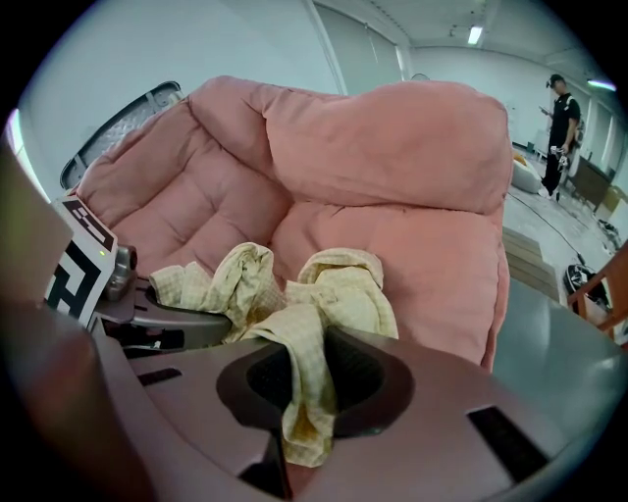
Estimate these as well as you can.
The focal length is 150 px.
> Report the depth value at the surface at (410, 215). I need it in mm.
179 mm
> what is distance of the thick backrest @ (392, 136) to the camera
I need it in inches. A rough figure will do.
5 in
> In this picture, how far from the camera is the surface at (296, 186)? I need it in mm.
282 mm
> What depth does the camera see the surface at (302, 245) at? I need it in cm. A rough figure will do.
26 cm
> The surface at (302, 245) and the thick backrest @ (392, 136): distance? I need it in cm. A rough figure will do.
21 cm
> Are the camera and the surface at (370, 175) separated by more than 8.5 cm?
Yes
